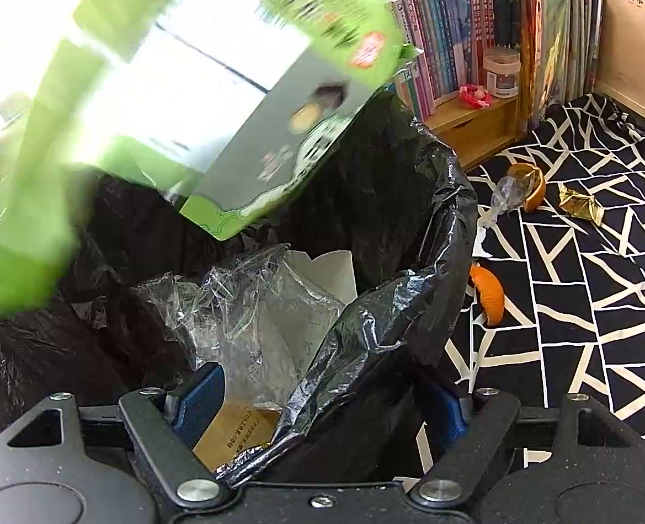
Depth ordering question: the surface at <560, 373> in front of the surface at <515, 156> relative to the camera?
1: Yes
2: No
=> 1
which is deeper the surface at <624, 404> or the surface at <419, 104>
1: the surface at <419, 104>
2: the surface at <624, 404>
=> 1
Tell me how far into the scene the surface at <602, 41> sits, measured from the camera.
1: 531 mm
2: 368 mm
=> 1
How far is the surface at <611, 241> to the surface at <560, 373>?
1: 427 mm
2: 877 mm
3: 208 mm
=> 3
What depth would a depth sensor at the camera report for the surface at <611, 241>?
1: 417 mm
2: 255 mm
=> 1
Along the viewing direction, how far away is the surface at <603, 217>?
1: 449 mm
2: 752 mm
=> 1
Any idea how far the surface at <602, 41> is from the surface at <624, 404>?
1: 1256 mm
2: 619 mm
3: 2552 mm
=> 2
